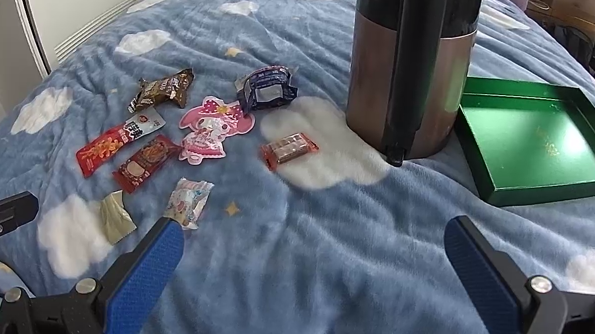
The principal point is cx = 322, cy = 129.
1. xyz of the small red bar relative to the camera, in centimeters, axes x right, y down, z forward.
(-2.7, 2.2, 34.7)
